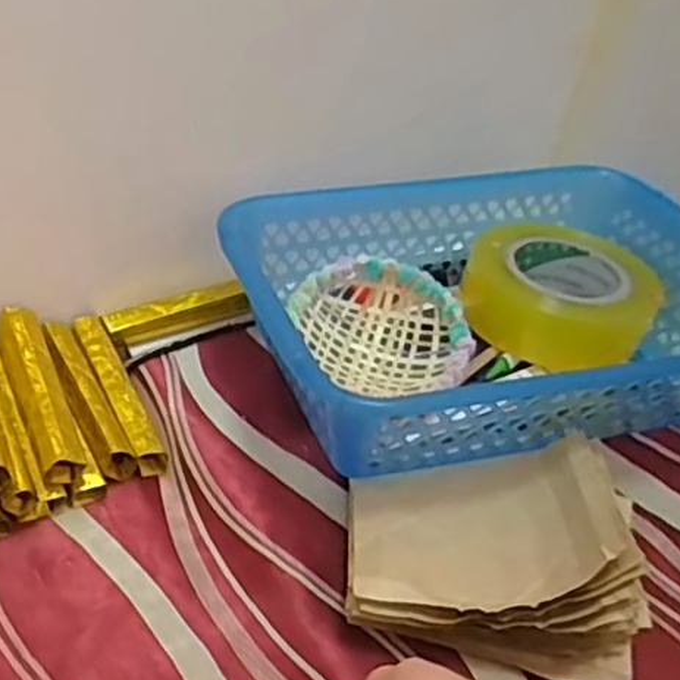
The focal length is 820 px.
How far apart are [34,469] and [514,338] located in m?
0.34

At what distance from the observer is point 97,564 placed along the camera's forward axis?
434 millimetres

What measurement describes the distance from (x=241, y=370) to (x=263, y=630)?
20.7cm

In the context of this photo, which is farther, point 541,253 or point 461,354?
point 541,253

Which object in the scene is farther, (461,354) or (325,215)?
(325,215)

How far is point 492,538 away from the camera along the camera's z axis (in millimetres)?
450

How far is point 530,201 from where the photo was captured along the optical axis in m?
0.67

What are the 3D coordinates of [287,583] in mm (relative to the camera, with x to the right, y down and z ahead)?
(-28, 132, 433)

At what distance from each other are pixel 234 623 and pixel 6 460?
0.15 metres

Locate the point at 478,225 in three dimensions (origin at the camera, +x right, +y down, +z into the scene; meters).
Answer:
(0.100, -0.083, 0.663)

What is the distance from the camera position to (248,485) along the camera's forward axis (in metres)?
0.49

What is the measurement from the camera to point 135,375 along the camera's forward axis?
1.808ft

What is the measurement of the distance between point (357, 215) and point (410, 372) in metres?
0.13

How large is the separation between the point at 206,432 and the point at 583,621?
24.9cm

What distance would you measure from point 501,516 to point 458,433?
0.05 metres

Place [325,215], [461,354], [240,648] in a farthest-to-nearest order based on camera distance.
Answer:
[325,215] → [461,354] → [240,648]

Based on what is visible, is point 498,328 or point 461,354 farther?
point 498,328

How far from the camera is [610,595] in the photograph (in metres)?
0.38

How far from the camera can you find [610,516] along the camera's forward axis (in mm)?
403

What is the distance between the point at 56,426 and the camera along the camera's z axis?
0.46 meters

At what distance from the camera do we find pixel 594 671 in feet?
1.32

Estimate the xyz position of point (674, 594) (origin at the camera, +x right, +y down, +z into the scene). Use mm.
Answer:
(180, 140, 462)

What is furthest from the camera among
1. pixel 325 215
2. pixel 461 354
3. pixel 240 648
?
pixel 325 215
